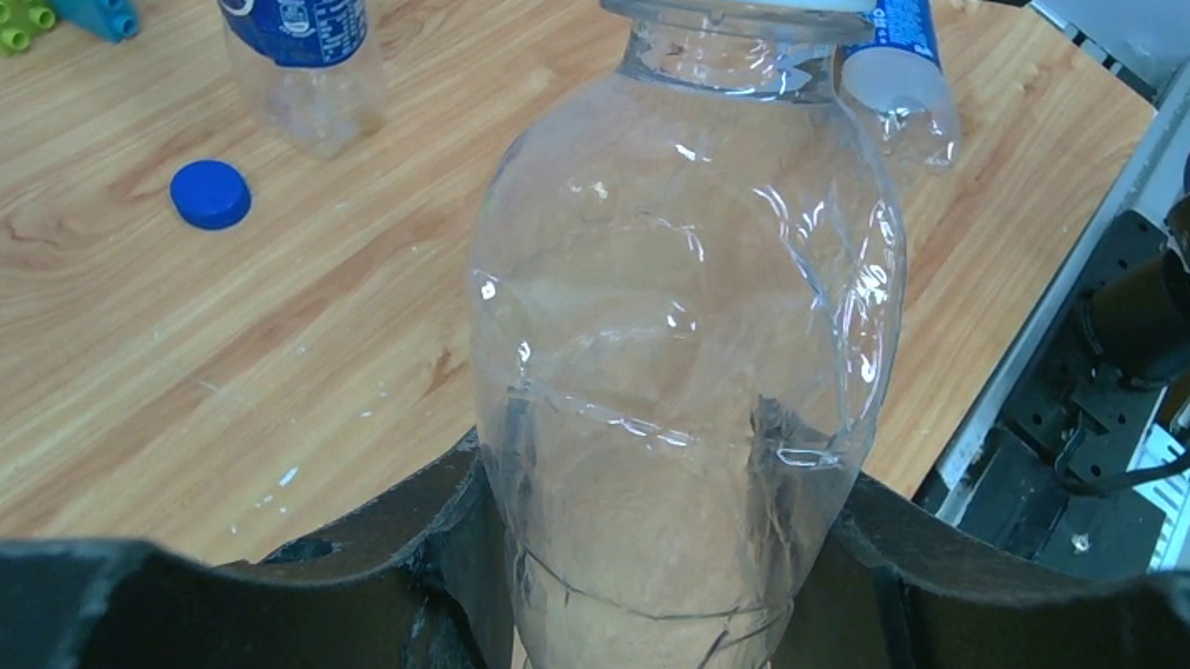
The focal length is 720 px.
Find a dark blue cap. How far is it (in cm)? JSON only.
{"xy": [212, 197], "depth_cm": 31.4}
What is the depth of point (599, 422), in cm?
8.5
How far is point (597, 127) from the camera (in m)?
0.086
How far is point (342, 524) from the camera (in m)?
0.085
